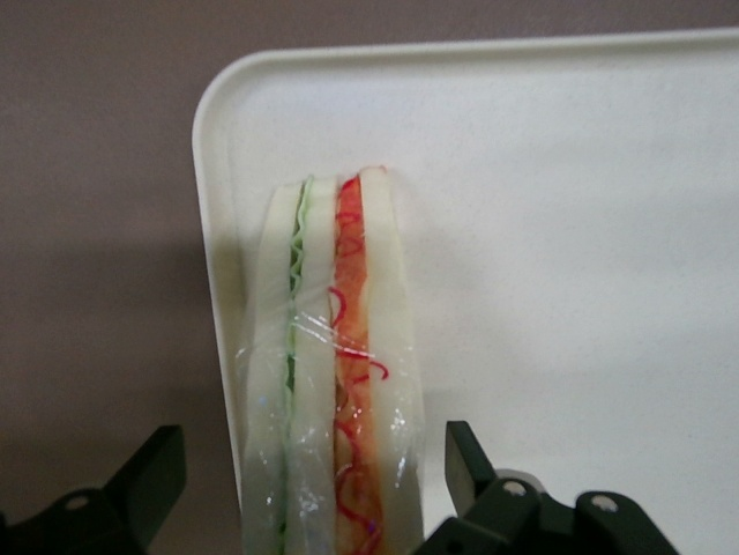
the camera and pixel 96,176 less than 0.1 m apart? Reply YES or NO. NO.
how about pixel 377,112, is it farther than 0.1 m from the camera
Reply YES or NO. YES.
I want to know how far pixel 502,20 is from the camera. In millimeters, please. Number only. 174
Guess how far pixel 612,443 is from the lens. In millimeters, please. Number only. 212
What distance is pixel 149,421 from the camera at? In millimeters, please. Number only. 217
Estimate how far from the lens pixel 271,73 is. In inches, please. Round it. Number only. 7
